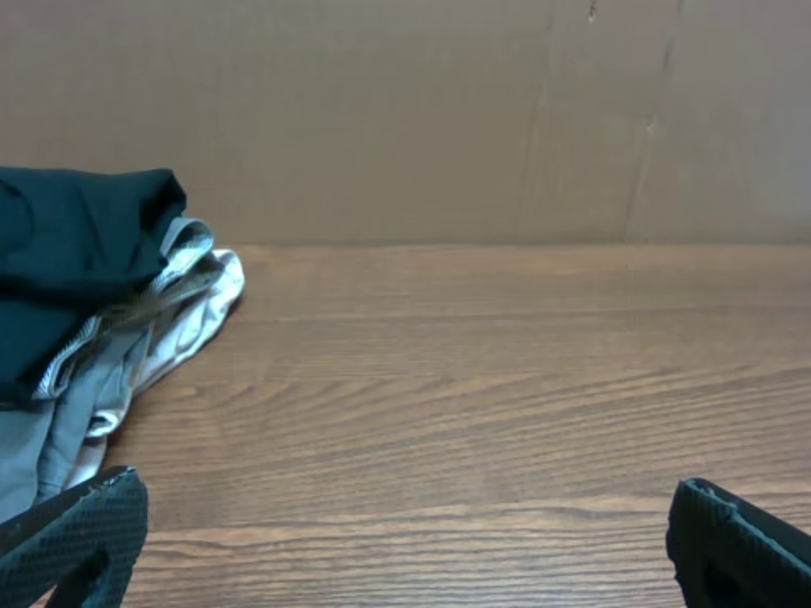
Quick sanity check: is the black garment located at (24, 246) closer than 36 cm to the end effector tips?
(1) No (2) Yes
(2)
